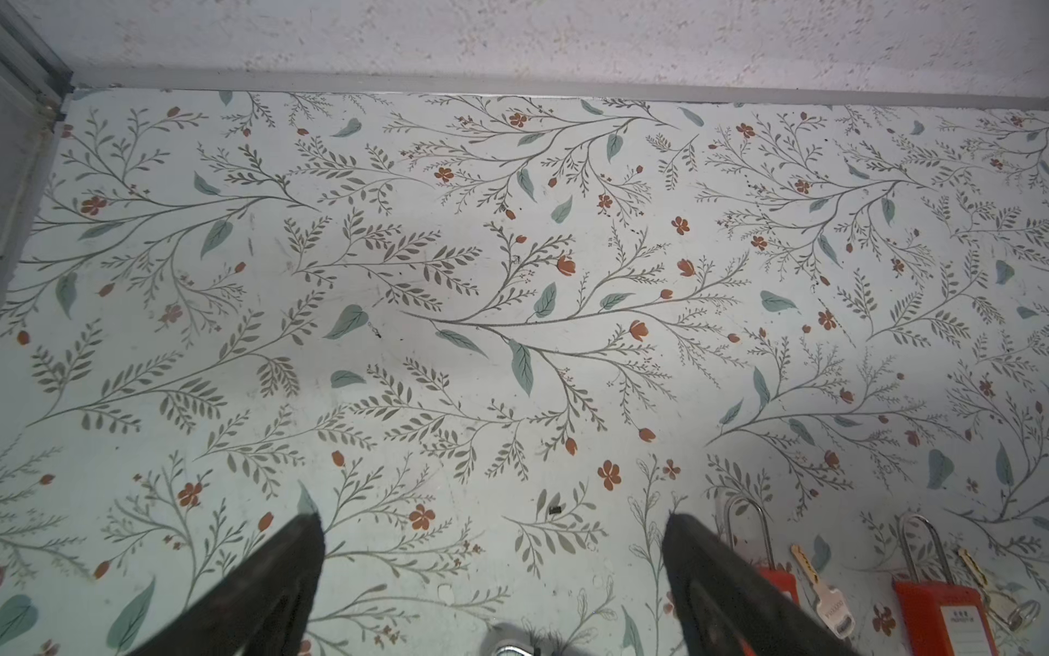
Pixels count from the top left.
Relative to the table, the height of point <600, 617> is 0 cm.
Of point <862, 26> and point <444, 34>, point <444, 34> is lower.
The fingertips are 15 cm off the table.
